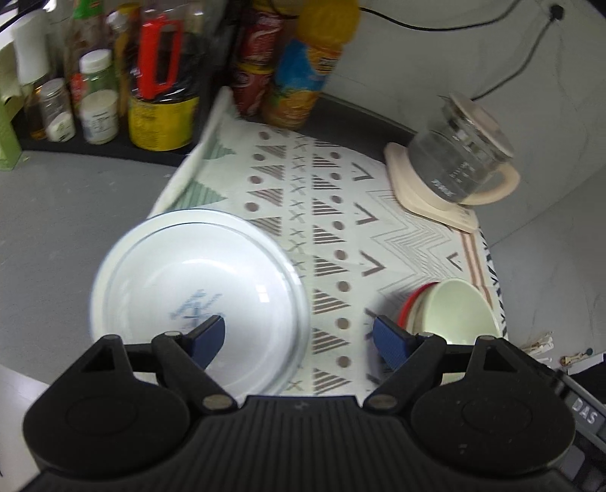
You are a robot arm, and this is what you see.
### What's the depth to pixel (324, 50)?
29.9 centimeters.

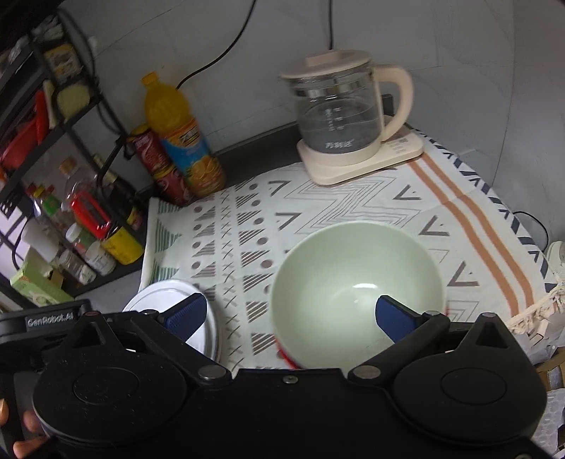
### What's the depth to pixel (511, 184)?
74.5 centimeters.

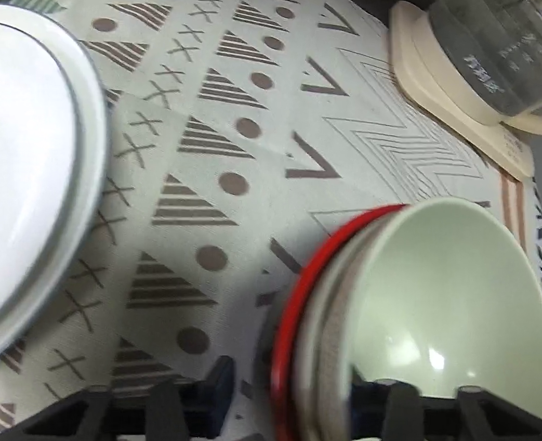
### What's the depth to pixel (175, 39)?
24.0 centimeters.

